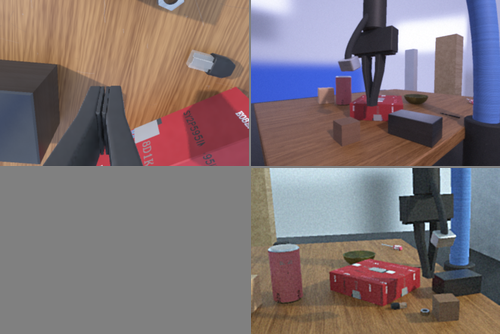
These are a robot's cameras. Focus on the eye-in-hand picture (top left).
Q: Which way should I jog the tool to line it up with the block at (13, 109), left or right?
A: Left
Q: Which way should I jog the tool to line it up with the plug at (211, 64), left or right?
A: Right
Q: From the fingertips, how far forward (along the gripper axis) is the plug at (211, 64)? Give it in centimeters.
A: 4.6 cm
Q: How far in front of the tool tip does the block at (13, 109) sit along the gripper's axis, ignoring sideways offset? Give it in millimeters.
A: 13 mm
